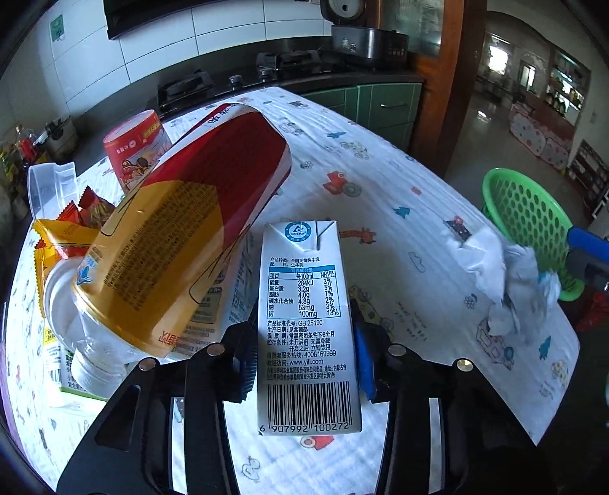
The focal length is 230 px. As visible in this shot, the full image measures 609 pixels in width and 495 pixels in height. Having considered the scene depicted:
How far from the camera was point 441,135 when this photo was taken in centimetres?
91.9

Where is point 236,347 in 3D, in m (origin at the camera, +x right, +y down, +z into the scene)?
(-0.026, 0.038, 0.079)

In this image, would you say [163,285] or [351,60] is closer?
[163,285]

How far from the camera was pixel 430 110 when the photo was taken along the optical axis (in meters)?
0.860

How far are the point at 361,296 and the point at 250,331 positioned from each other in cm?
10.2

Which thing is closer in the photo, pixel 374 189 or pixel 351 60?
pixel 374 189

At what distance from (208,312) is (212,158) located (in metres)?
0.083

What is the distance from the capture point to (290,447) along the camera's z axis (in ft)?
0.347

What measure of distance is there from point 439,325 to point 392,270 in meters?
0.060

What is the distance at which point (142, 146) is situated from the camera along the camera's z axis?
0.145 metres

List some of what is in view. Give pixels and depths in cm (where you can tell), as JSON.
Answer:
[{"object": "patterned white cloth", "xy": [381, 183], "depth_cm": 24.5}, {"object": "plastic bottle", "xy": [88, 358]}, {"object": "red cup", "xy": [137, 149], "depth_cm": 14.2}, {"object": "tissue", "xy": [506, 282], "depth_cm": 16.1}]

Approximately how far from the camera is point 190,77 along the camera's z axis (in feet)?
1.998

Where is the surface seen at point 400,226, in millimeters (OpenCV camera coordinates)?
(88, -18, 207)

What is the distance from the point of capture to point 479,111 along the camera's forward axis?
2.668 metres

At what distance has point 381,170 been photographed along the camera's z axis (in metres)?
0.258

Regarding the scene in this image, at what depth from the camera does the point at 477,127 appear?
2.204 metres

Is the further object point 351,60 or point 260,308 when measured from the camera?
point 351,60

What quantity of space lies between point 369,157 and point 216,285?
239 millimetres
